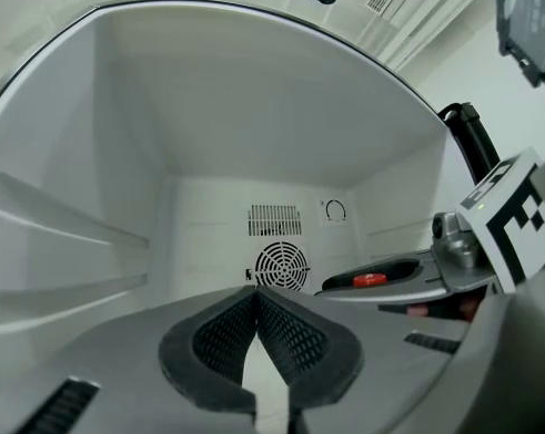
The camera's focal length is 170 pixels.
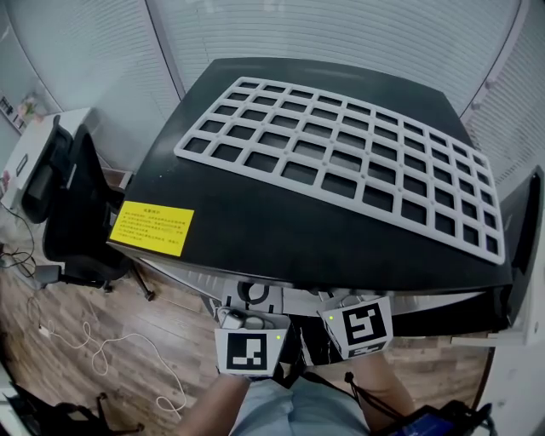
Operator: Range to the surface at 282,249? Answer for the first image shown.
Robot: 252 millimeters.
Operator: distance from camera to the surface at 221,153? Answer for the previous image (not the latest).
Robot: 182 millimeters.
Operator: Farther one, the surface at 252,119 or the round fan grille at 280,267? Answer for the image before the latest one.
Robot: The round fan grille at 280,267.
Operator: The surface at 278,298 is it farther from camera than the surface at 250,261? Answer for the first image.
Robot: No.
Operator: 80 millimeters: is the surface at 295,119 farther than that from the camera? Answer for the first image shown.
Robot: Yes.
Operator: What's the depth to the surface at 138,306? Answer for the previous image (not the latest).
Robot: 135 millimeters.
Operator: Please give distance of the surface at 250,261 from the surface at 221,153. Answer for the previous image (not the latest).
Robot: 150 millimeters.
